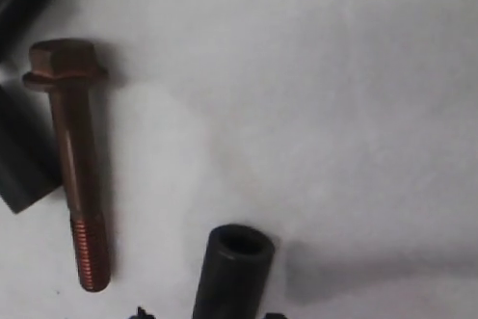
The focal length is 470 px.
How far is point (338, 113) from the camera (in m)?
0.118
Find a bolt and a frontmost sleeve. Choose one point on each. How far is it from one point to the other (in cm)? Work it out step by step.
Bolt: pixel (75, 165), depth ≈ 13.3 cm
Frontmost sleeve: pixel (229, 291), depth ≈ 12.6 cm
Difference in the image plane ≈ 5.5 cm
Depth difference = 13.3 − 12.6 = 0.7 cm
Distance = √(difference in the image plane² + depth difference²) = √(5.5² + 0.7²) = 5.5 cm
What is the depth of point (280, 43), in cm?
11.5
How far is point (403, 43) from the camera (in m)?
0.108
